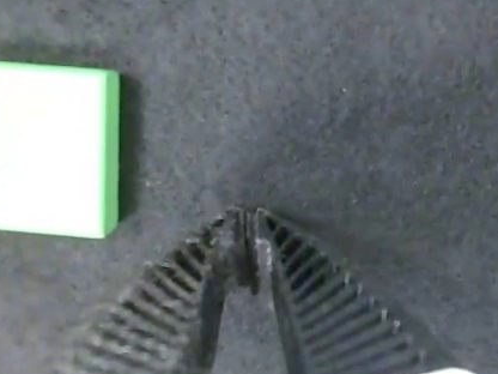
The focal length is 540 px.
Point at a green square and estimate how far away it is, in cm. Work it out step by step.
Position in the image: (26, 148)
Endpoints: (27, 64), (27, 233)
Span in the image = 233 - 64 = 169 px
Actual span ≈ 3.6 cm
Depth = focal length * actual span / span in the image = 540 * 3.6 / 169 = 11.5 cm
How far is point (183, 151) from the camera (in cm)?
12.2
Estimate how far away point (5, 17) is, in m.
0.120
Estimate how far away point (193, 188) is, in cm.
12.4
